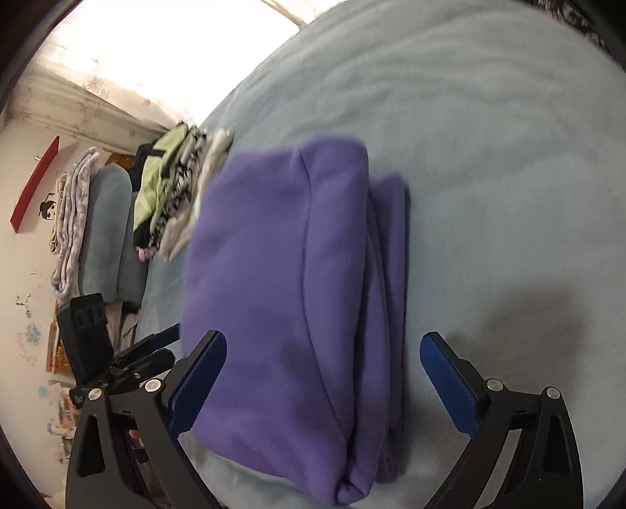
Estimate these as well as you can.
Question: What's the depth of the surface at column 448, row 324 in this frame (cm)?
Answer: Approx. 17.4 cm.

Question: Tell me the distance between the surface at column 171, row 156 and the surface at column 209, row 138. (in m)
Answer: Approx. 0.133 m.

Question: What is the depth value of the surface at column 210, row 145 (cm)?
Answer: Approx. 58.8 cm.

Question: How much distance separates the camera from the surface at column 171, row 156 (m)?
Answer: Approx. 0.529 m.

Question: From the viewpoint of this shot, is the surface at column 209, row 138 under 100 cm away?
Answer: Yes.

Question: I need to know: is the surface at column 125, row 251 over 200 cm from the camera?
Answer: No.

